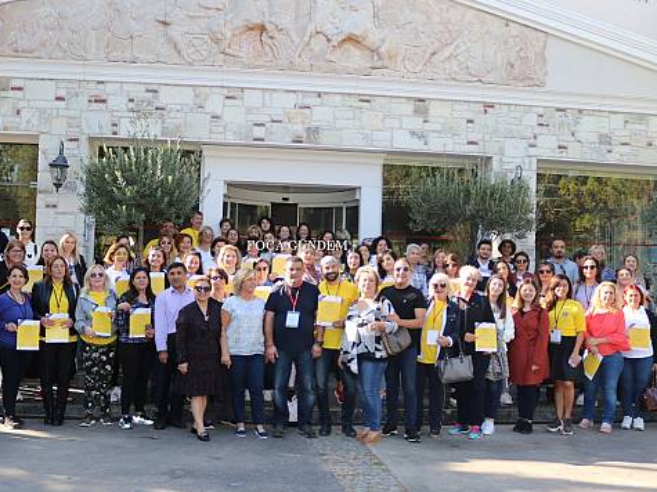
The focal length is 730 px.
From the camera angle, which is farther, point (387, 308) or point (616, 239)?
point (616, 239)

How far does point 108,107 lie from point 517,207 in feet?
28.2

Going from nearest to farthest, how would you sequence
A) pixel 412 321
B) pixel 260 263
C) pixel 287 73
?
1. pixel 412 321
2. pixel 260 263
3. pixel 287 73

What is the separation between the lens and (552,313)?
29.6ft

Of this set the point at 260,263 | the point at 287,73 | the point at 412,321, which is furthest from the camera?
the point at 287,73

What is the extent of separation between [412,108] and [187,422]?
31.8 feet

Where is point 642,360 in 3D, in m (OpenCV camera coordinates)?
(3.85, 1.40, 9.09)

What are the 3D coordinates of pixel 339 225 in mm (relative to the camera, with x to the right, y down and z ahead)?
(247, -454, 16494)

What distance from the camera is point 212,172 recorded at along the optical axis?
15.7 meters

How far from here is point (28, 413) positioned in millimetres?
8528

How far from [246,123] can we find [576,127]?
7435 mm

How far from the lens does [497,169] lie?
1634 centimetres

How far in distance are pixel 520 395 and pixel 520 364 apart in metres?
0.41

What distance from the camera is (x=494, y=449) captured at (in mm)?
7715

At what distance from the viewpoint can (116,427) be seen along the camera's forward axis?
318 inches

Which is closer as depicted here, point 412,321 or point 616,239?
point 412,321

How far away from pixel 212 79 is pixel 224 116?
0.82m

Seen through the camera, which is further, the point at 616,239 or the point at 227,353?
the point at 616,239

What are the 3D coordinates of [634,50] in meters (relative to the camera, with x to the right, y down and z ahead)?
(6.93, -4.44, 16.82)

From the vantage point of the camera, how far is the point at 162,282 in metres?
8.81

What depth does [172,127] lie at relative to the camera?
15.2m

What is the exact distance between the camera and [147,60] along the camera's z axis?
15.1m

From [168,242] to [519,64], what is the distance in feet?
32.2
